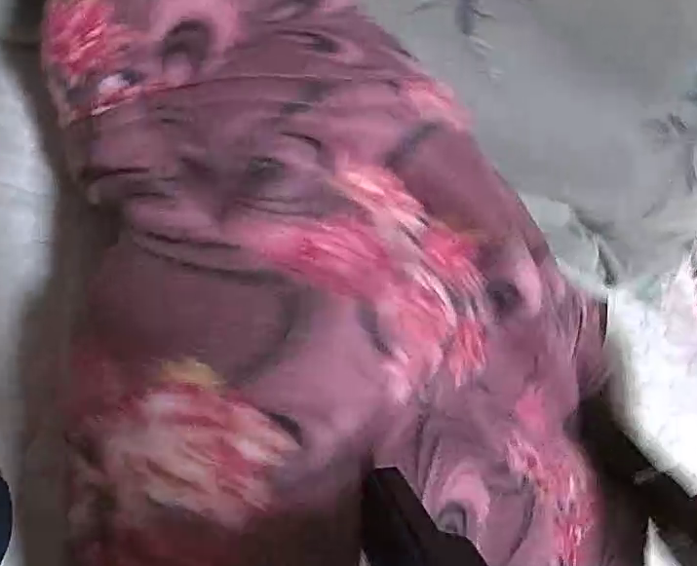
Please report the distance between the lens and the spot at pixel x=53, y=352. Answer in centimeters. Roughly is fine. 14
Which is closer to where the photo was taken from, the spot at pixel x=55, y=180 or the spot at pixel x=580, y=105? spot at pixel x=55, y=180
Taking depth into account, what's the distance between the spot at pixel x=55, y=180 and the spot at pixel x=275, y=449? Answer in centimeters. Roughly is fine. 9
depth of the spot at pixel x=275, y=449
Answer in centimeters. Roughly is fine. 11
In this picture, how far from the camera is the spot at pixel x=424, y=21? Answer in centimeters. Roughly is fine. 20
